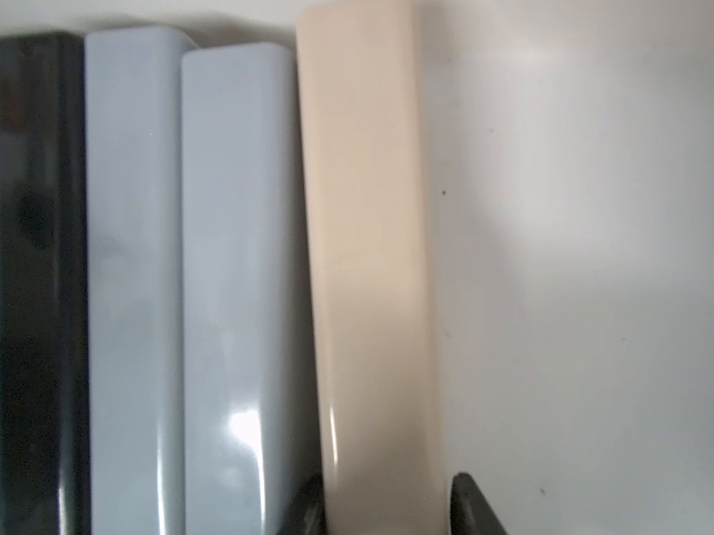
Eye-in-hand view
Seen from the camera, to align the gripper with the black bar at column 40, row 63, should I move the gripper left or right?
left

Drawing a vertical divider line midway between the black bar at column 40, row 63 and the beige bar at column 355, row 36, which side of it is the black bar at column 40, row 63 on, right or left?
left

